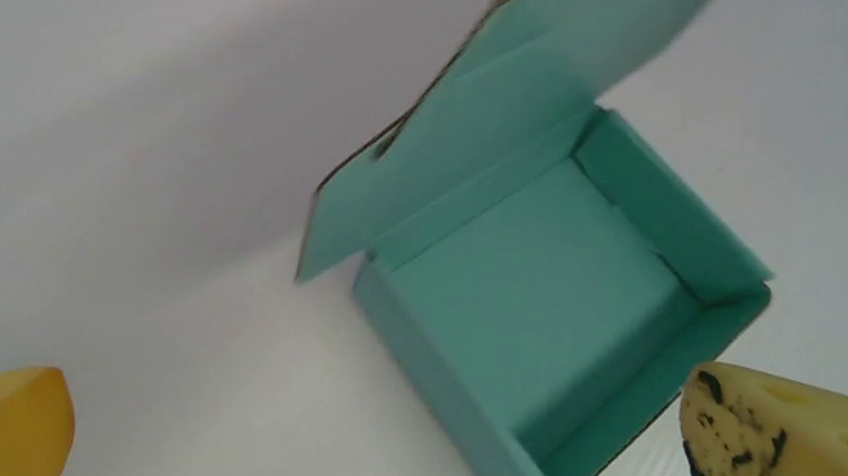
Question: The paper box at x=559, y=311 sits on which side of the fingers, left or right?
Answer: right

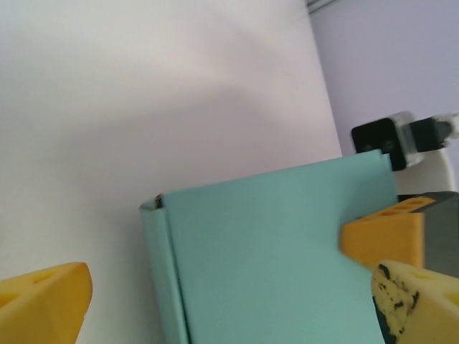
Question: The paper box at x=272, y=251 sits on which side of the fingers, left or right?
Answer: right

